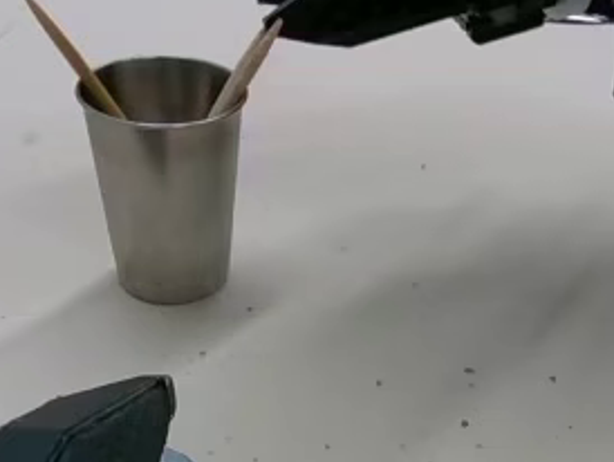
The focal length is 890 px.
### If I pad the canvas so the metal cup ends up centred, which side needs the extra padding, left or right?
left

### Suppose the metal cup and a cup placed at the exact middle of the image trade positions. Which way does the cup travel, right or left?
left

